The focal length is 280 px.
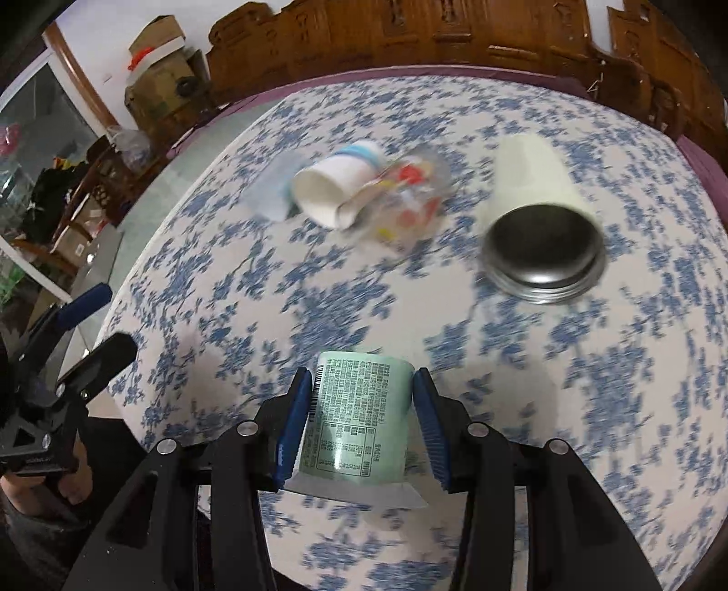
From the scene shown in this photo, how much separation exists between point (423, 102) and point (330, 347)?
43.8 centimetres

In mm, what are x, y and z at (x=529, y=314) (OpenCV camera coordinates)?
(123, 6, 181)

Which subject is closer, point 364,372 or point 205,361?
point 364,372

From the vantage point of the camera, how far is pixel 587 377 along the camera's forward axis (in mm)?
146

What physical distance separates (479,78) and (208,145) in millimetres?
705

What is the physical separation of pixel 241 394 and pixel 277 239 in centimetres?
16.5

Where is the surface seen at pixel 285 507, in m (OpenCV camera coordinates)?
(-0.056, 0.145, 0.158)

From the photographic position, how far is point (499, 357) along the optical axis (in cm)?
17.4

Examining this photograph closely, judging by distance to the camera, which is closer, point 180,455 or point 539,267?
point 180,455

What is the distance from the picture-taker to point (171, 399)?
22.6cm

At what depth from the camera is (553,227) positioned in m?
0.165

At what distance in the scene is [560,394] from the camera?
0.149 m

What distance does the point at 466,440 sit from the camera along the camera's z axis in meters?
0.072

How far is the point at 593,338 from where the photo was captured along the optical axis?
0.157m

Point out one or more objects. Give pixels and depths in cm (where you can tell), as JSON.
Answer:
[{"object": "pale green printed paper cup", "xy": [353, 423], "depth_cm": 10.3}, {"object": "blue-flowered tablecloth", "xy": [637, 387]}]

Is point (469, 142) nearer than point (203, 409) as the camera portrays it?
No

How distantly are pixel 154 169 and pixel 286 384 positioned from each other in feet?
6.390

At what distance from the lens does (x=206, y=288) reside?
0.929ft
